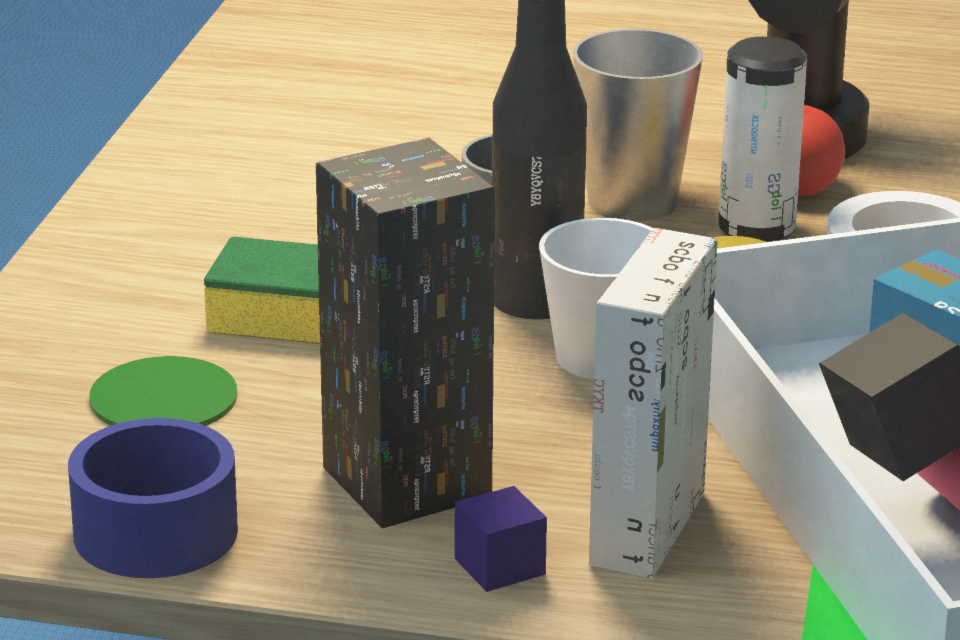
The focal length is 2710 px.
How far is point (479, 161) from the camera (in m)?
1.82
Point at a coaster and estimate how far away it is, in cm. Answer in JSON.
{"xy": [164, 391], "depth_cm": 165.6}
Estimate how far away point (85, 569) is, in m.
1.49
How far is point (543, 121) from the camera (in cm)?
168.5
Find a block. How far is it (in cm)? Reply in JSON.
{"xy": [898, 395], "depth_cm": 144.4}
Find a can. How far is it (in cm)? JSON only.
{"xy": [762, 138], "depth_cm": 180.7}
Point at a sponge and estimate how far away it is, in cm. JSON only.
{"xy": [264, 290], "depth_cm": 170.7}
